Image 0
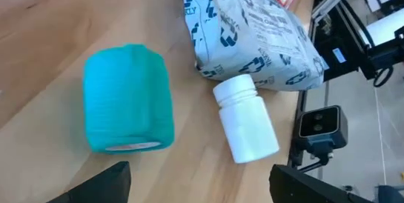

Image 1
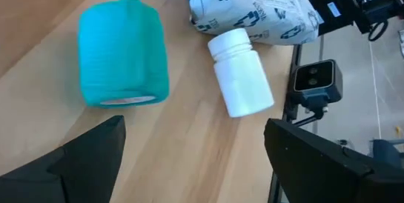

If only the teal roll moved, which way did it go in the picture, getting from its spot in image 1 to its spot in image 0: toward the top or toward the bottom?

Toward the bottom

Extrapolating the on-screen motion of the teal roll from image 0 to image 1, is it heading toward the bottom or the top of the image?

The top

